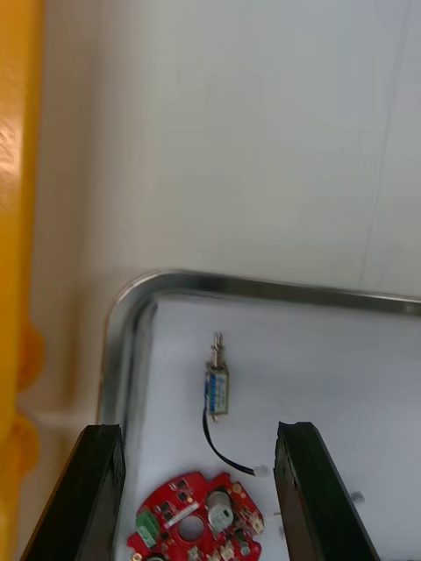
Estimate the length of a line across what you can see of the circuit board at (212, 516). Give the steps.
Real size ≈ 8.7 cm
Edges: (137, 516), (261, 516)
Apparent size = 261 - 137 = 124 px
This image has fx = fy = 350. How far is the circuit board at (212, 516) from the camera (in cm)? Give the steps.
Depth = focal length · real size / apparent size = 350 · 8.7 / 124 = 24.6 cm
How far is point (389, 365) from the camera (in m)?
0.251
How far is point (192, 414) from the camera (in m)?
0.237
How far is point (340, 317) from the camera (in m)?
0.242
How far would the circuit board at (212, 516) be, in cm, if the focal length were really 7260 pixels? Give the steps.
Depth = focal length · real size / apparent size = 7260 · 8.7 / 124 = 509.4 cm
